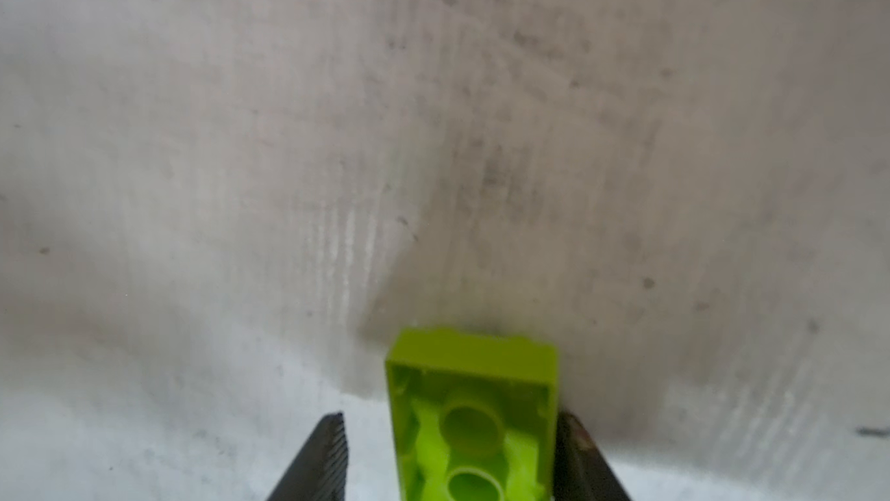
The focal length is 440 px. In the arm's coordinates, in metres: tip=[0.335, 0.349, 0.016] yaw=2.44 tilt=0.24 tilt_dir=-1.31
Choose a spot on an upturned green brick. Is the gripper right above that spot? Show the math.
Upturned green brick: pixel (473, 490)
Going straight down, the gripper lands at: (453, 445)
Offset right in the image ≈ 0.005 m
Offset up in the image ≈ -0.005 m
Image right, in the arm's axes = (cos(yaw), sin(yaw)) = (cos(2.44), sin(2.44)) = (-0.764, 0.645)
Image up, in the arm's axes = (-sin(yaw), cos(yaw)) = (-0.645, -0.764)
Move = offset right × image right + offset up × image up = 0.005 × (-0.764, 0.645) + (-0.005) × (-0.645, -0.764) = (-0.001, 0.007) m
Goal = tip + move = (0.335, 0.349) + (-0.001, 0.007) = (0.334, 0.356) m
Length of the move = √((-0.001)² + 0.007²) = 0.007 m
Lined up (within 0.02 m)? 0.007 < 0.02, so yes
